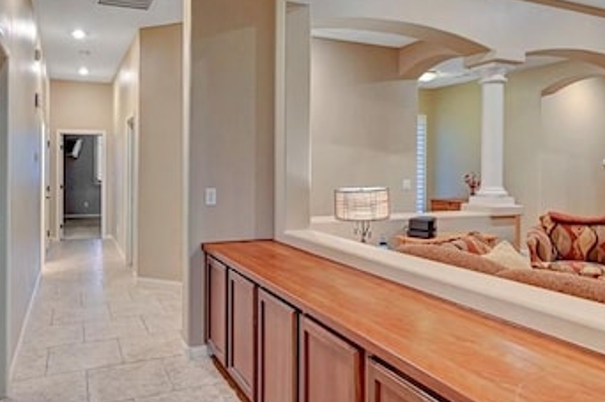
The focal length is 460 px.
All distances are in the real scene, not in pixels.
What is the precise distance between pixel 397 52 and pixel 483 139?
70.9 inches

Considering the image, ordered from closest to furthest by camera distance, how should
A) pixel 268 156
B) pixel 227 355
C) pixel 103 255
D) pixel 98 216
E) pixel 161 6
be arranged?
pixel 227 355
pixel 268 156
pixel 161 6
pixel 103 255
pixel 98 216

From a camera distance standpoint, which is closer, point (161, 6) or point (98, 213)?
point (161, 6)

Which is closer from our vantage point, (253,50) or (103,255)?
(253,50)

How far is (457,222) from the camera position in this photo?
202 inches

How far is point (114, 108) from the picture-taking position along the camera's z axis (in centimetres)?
789

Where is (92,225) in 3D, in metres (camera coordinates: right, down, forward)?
(-5.16, 0.59, 10.60)

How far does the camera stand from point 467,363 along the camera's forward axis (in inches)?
57.1

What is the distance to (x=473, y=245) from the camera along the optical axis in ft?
11.2

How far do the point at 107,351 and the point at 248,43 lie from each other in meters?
2.59

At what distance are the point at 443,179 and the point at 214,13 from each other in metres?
8.22

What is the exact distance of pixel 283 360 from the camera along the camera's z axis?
2.27m

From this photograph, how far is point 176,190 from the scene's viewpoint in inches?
205

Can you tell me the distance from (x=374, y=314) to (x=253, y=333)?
0.94 metres

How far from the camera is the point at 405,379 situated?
58.5 inches

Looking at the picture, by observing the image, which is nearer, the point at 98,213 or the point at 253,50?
the point at 253,50

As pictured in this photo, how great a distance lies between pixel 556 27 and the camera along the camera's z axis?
4.66 metres

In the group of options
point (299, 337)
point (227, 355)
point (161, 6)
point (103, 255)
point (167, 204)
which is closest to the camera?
point (299, 337)

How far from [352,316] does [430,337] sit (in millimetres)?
306

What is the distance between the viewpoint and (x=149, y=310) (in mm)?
4379

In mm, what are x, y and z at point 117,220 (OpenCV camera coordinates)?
(-3204, 321, 7491)

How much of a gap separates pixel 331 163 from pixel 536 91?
13.9 feet

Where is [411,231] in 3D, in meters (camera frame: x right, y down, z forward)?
(1.02, 0.27, 4.68)
